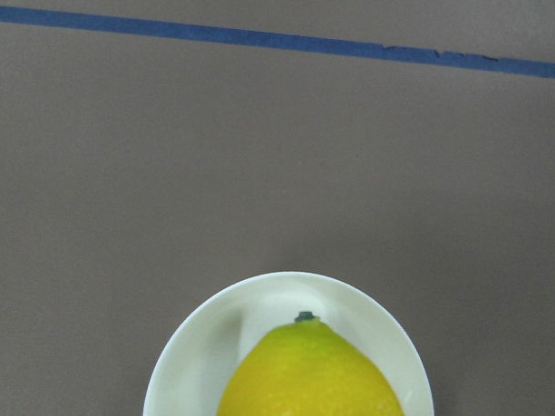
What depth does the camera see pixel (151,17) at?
25.0 cm.

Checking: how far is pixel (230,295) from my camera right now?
19.2 cm.

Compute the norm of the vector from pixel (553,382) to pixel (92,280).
25.6 cm.

